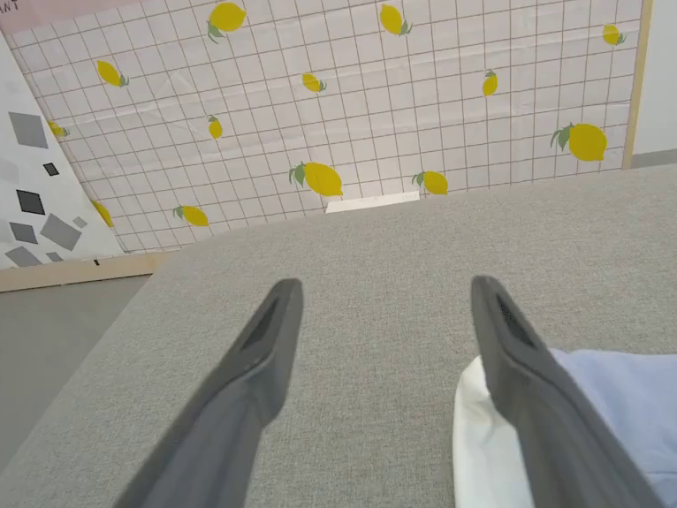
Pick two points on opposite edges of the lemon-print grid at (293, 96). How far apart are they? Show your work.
Real size ≈ 121.4 cm
Edges: (67, 137), (637, 35)
Apparent size = √((637 - 67)² + (137 - 35)²) = 579 px
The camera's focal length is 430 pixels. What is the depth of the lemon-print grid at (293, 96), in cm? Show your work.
Distance from the camera = focal length × real size / apparent size = 430 × 121.4 / 579 = 90.2 cm
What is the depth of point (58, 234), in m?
1.109
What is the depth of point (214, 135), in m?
0.946
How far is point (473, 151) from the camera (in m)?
0.945
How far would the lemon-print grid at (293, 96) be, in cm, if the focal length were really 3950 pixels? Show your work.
Distance from the camera = focal length × real size / apparent size = 3950 × 121.4 / 579 = 828.2 cm
